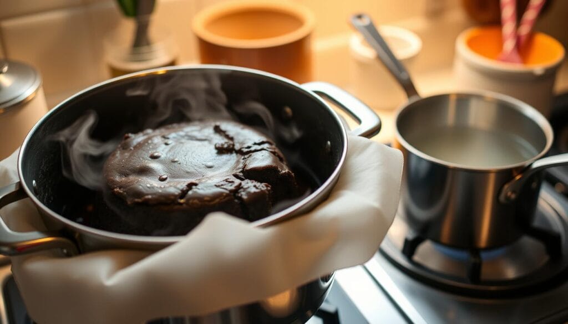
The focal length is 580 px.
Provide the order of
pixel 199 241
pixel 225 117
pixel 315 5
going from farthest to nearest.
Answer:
pixel 315 5 > pixel 225 117 > pixel 199 241

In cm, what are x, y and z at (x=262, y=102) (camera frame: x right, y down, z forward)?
(-2, -6, 62)

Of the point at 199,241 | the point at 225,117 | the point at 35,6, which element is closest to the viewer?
the point at 199,241

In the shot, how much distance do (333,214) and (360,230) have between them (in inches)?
1.0

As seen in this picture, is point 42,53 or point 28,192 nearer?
point 28,192

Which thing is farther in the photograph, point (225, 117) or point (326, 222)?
point (225, 117)

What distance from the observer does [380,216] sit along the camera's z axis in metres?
0.45

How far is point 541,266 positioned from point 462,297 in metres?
0.12

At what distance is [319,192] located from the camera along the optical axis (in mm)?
439

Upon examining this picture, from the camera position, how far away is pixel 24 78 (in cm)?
65

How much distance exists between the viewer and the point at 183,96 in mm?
625

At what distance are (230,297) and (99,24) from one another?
582 millimetres

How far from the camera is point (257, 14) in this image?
0.87 metres

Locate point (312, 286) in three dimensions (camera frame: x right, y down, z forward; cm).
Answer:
(2, 10, 47)

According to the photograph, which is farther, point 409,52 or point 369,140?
point 409,52

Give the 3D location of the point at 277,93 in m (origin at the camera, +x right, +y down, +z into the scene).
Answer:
(-0.01, -0.07, 0.59)

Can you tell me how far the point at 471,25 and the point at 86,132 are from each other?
82cm

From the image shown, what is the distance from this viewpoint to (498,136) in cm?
76

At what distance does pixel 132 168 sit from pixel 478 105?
0.48 m

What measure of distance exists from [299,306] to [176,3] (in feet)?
1.91

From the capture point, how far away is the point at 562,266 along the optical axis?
0.68 meters

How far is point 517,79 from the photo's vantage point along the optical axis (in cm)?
85

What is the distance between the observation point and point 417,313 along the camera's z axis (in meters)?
0.60
